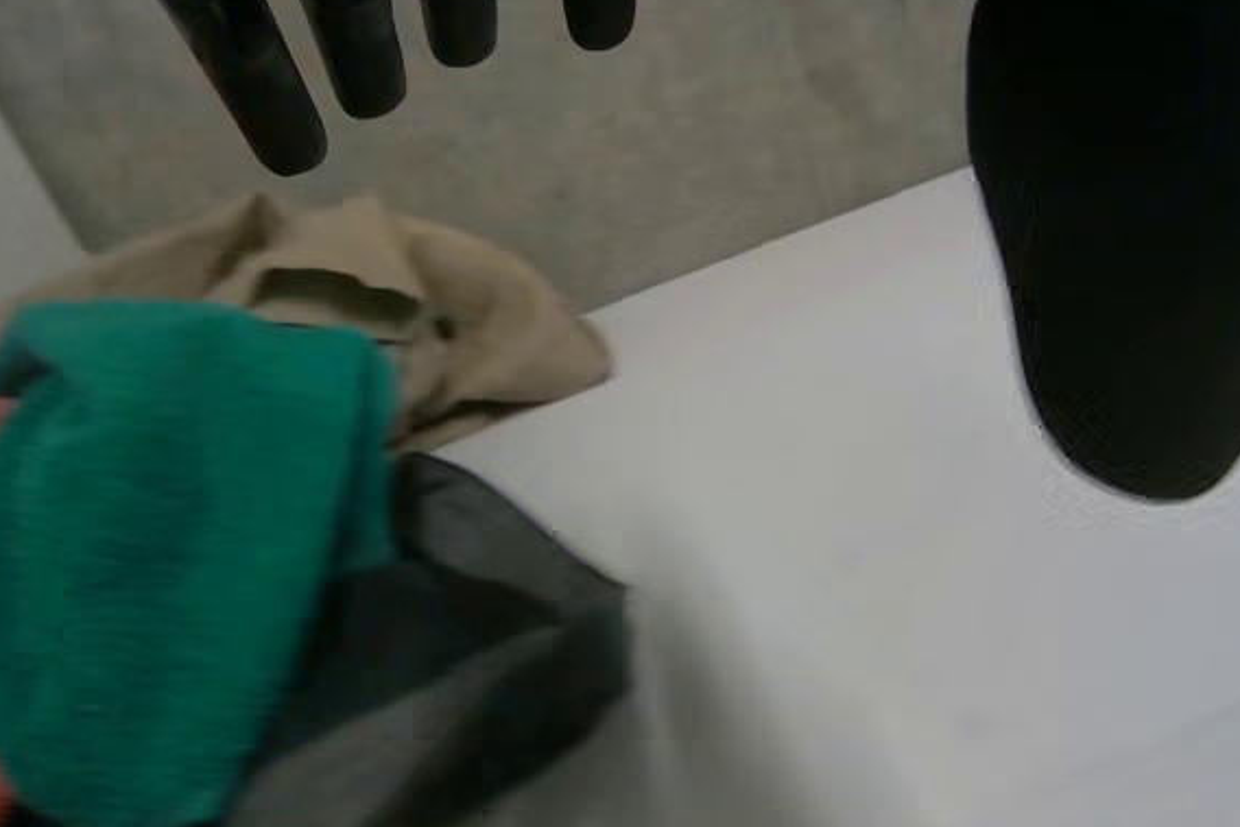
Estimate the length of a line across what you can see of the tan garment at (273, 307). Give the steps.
Actual span ≈ 31.6 cm
Edge pixels: (56, 280), (606, 349)
Span in the image = √((606 − 56)² + (349 − 280)²) = 554 px
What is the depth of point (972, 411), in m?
0.381
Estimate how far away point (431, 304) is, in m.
0.577
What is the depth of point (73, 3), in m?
0.603
